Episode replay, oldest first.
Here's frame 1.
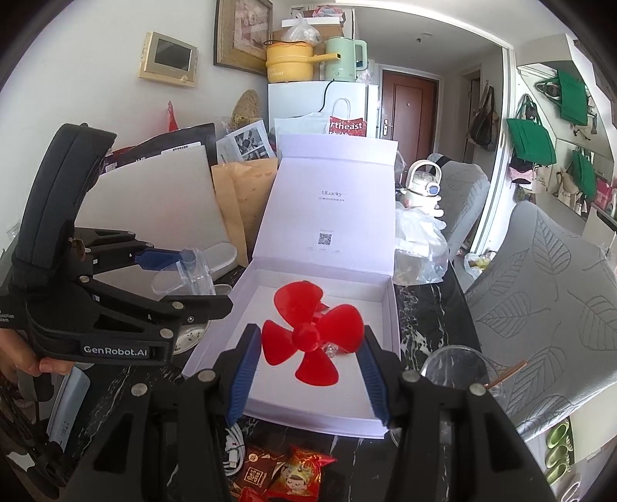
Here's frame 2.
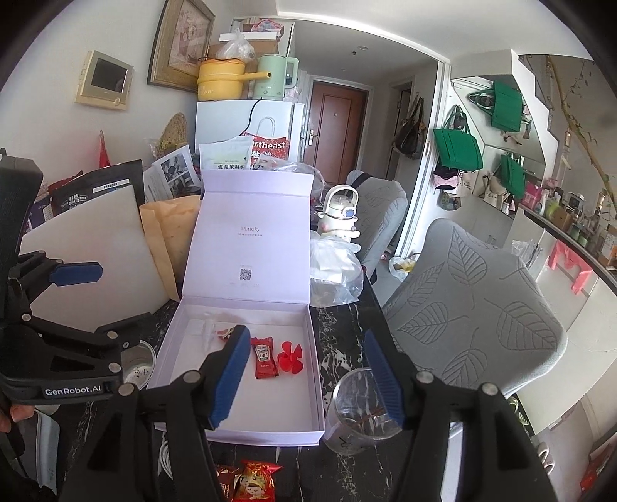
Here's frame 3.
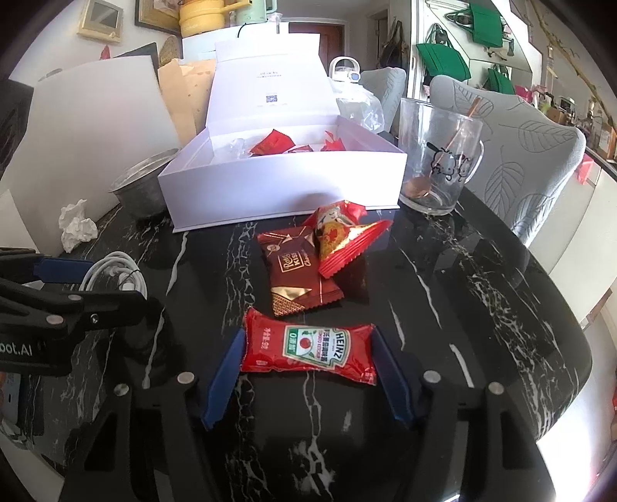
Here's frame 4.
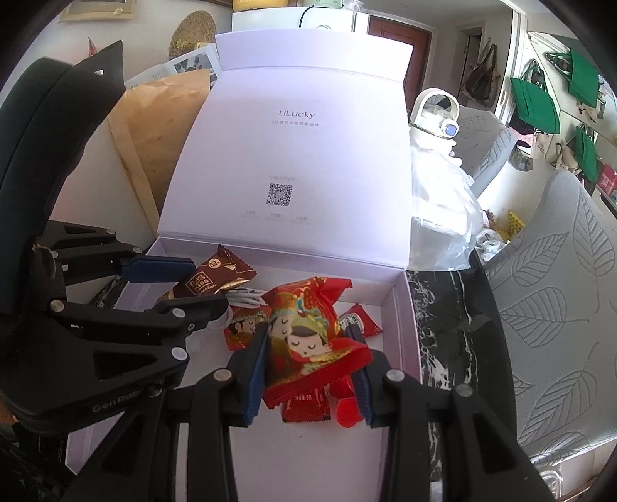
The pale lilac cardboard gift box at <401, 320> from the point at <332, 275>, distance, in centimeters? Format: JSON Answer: {"value_cm": 6.8}
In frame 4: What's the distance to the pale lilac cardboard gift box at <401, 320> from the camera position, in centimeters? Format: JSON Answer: {"value_cm": 16.8}
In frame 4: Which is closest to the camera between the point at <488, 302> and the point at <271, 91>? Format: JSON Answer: {"value": "point at <271, 91>"}
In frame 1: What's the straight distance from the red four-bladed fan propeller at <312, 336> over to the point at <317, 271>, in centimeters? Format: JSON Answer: {"value_cm": 26.2}
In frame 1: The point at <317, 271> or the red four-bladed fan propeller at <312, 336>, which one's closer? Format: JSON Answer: {"value": "red four-bladed fan propeller at <312, 336>"}
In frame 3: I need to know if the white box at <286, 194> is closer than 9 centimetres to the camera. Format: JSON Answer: {"value": false}
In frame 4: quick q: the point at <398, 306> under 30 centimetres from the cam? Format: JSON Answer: {"value": true}
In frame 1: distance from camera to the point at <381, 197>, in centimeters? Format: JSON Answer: {"value_cm": 38.6}
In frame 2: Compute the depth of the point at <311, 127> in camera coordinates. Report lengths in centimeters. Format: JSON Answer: {"value_cm": 344.9}
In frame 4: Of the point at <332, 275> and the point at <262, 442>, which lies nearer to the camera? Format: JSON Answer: {"value": "point at <262, 442>"}
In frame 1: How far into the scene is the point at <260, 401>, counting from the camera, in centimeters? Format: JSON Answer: {"value_cm": 19.0}
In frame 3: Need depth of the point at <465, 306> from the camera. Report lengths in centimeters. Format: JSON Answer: {"value_cm": 13.9}
